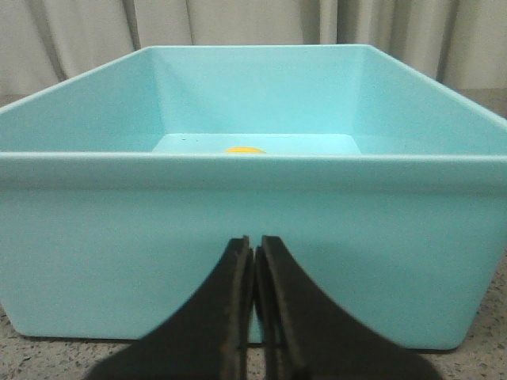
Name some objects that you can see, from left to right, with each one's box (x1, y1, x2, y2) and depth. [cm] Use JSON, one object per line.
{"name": "light blue plastic bin", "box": [0, 45, 507, 349], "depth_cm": 14.1}
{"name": "beige curtain", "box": [0, 0, 507, 96], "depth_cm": 65.0}

